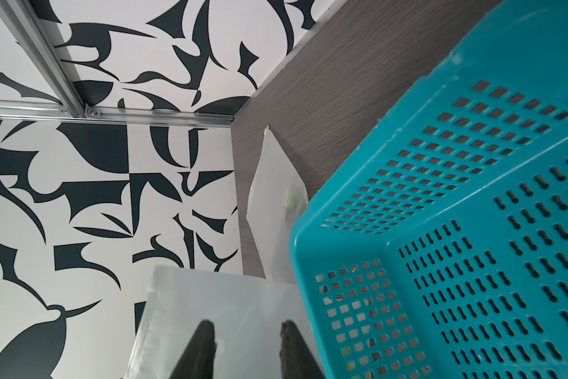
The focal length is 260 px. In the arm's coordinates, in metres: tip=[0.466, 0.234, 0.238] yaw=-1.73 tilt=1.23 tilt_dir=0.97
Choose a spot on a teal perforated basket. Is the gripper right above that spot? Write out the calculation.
Teal perforated basket: at (464, 238)
Going straight down, the gripper lands at: (556, 262)
Gap right in the picture ≈ -0.055 m
Gap up in the picture ≈ 0.001 m
Picture right, in the arm's axes = (cos(yaw), sin(yaw)) = (cos(-1.73), sin(-1.73)) = (-0.159, -0.987)
Picture up, in the arm's axes = (-sin(yaw), cos(yaw)) = (0.987, -0.159)
Move = gap right × picture right + gap up × picture up = -0.055 × (-0.159, -0.987) + 0.001 × (0.987, -0.159) = (0.010, 0.054) m
New position = tip + move = (0.466, 0.234) + (0.010, 0.054) = (0.476, 0.288) m
Distance to move = √(0.010² + 0.054²) = 0.055 m
Lined up (within 0.02 m)? 0.055 ≥ 0.02, so no
